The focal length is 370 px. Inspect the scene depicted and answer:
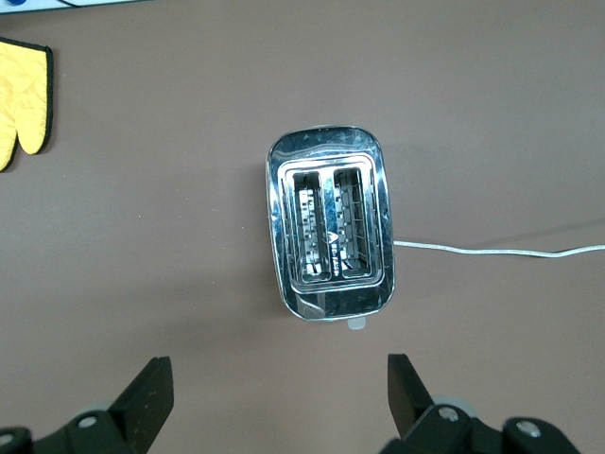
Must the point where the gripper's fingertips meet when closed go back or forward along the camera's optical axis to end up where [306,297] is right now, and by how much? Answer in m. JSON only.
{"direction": "forward", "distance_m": 0.301}

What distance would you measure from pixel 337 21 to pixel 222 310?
1.778 ft

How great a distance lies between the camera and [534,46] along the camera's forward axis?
63.3cm

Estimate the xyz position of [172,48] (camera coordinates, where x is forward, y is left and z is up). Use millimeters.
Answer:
(626, 228, 310)

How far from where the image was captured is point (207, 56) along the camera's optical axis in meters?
0.627

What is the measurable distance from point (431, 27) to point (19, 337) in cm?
90.5

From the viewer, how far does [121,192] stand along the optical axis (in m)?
0.634

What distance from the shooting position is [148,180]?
63.4 cm

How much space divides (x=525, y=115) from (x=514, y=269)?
0.271m

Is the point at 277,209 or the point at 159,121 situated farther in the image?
the point at 159,121

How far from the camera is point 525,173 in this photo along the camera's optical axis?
2.105ft

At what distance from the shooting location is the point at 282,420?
658 mm

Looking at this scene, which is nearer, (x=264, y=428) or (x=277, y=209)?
(x=277, y=209)

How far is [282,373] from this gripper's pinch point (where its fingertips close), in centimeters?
53.0

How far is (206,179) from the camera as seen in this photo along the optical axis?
2.087 ft

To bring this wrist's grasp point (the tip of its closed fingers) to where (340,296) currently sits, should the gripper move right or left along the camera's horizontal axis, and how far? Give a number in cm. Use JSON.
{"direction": "right", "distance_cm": 5.6}

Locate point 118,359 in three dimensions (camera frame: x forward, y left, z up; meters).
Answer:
(0.648, 0.333, -0.235)

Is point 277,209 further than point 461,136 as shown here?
No

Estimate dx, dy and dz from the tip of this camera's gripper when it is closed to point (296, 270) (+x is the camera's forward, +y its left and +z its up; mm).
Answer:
(303, 0, 6)

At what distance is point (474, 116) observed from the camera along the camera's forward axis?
63.6 centimetres

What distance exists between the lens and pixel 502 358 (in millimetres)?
657

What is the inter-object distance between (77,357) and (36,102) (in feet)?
1.465

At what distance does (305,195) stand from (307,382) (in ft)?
1.140

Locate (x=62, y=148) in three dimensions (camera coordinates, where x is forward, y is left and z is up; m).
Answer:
(0.629, 0.420, 0.138)

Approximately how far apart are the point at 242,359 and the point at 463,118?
1.896 feet
